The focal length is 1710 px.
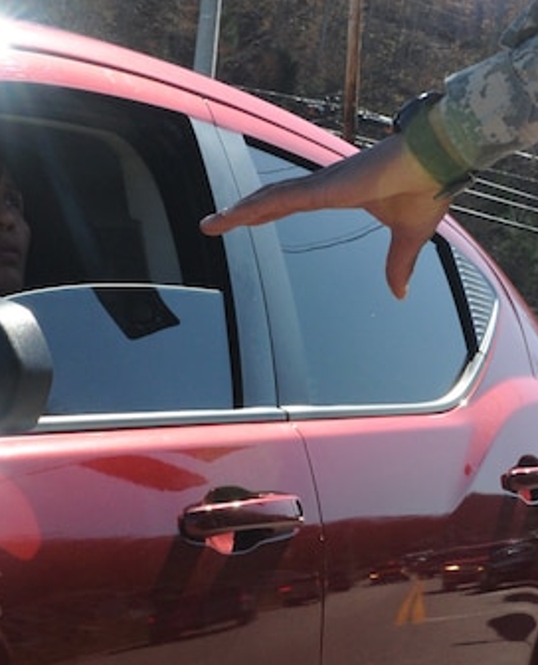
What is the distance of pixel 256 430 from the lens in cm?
252

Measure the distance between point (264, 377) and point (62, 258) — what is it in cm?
45

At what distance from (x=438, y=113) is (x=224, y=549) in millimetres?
809

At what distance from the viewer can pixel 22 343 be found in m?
1.60

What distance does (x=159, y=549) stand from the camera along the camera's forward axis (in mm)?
2137

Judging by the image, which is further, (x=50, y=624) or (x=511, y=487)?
(x=511, y=487)

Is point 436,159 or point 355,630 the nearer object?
point 436,159

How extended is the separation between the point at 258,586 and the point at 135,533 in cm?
26

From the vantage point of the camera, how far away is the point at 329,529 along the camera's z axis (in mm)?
2517

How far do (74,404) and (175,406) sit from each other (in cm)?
22

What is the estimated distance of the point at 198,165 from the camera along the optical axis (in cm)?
276

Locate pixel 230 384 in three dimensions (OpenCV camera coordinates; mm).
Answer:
(-57, 78, 2554)

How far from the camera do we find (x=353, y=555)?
8.36ft

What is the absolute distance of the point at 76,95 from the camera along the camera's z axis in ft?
8.32

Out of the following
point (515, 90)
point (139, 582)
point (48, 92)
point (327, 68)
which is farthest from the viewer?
point (327, 68)

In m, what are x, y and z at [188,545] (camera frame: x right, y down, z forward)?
(-0.10, 0.27, 2.20)

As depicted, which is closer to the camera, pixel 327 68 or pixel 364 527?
pixel 364 527

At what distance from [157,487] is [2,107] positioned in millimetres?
592

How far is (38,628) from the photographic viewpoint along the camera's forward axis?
1.90 metres

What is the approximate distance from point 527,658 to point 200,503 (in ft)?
3.41

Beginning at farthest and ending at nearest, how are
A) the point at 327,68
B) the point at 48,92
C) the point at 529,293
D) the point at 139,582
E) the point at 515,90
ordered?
the point at 327,68
the point at 529,293
the point at 48,92
the point at 139,582
the point at 515,90

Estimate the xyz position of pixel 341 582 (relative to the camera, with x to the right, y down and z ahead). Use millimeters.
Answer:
(106, 367, 2497)

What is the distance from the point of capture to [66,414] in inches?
86.0
